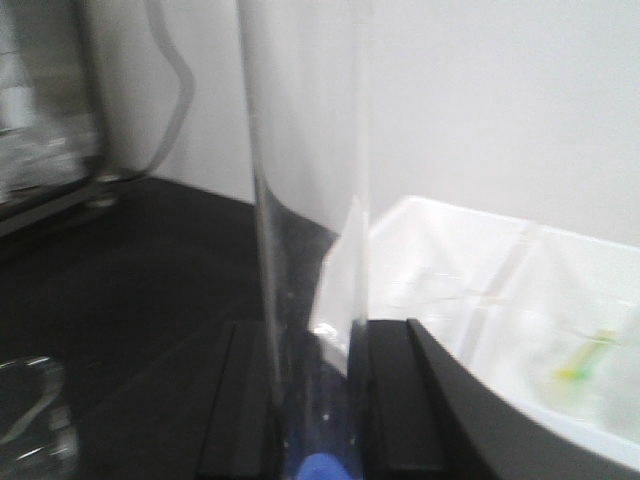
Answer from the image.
**Question:** I'd like to know the distance between point <549, 136> and point <495, 58>. Give it in centimeters.
**Answer:** 10.9 centimeters

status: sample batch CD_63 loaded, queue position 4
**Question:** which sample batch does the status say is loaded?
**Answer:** the loaded sample batch is CD_63.

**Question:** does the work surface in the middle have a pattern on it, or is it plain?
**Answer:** it looks plain and dark, with no obvious pattern.

**Question:** What's the 3D distance the point located at <305, 180> to point <126, 147> (centimeters)?
**Answer:** 98.8 centimeters

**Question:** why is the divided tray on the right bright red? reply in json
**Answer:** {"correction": "the divided tray on the right isn't red, it's white"}

**Question:** Which is farther from the spot the photo was taken from, the point located at <305, 180> or point <209, 254>?
**Answer:** point <209, 254>

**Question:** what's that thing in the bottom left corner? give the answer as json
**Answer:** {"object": "a blurry, clear object that looks like glass"}

**Question:** What distance separates point <201, 45> from the camera (centimeters)?
**Answer:** 81.1 centimeters

